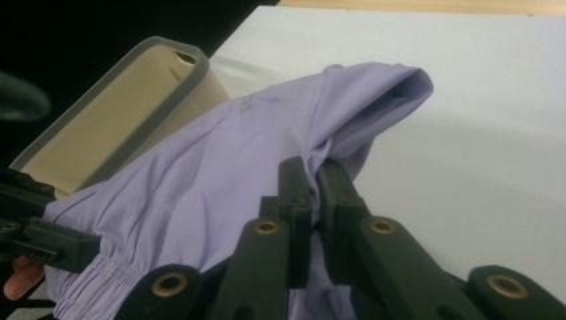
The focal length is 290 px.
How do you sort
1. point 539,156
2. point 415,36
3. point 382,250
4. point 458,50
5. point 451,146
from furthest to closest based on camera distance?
point 415,36, point 458,50, point 451,146, point 539,156, point 382,250

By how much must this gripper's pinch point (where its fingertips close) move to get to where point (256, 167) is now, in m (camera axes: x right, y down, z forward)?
(-0.021, -0.003, 0.024)

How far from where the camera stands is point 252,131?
0.516 ft

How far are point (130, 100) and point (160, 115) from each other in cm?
18.8

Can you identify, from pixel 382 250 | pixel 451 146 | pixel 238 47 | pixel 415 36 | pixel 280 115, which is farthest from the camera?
pixel 238 47

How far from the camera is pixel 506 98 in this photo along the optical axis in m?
0.228

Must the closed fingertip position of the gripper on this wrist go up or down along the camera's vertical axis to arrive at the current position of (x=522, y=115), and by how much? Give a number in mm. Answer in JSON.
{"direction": "up", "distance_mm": 40}

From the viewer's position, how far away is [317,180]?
97 mm

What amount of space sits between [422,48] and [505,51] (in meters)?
0.070

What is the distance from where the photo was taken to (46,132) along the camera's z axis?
386mm

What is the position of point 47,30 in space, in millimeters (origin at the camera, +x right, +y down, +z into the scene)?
(-518, -287, 635)

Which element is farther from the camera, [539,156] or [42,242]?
[539,156]

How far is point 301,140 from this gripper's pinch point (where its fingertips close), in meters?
0.018

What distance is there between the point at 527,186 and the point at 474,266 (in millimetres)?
66

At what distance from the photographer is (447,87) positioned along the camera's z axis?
0.842ft

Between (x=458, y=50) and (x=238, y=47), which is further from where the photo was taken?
(x=238, y=47)

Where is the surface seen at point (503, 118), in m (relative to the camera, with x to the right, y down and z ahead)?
(0.170, -0.032, 0.220)

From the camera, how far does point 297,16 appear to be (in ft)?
1.438

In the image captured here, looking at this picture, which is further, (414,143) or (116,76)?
(116,76)

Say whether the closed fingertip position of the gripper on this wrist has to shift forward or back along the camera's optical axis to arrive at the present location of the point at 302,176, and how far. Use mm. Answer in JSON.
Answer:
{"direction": "back", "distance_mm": 18}

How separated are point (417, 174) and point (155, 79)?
1.298ft

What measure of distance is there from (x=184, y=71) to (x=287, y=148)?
353 millimetres

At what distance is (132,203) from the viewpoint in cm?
16.7

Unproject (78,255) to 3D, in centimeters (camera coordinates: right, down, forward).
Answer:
(-11.3, 5.3, 15.9)

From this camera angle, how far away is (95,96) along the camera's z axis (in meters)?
0.405

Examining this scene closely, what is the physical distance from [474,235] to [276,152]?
149 millimetres

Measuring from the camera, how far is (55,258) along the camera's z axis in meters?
0.160
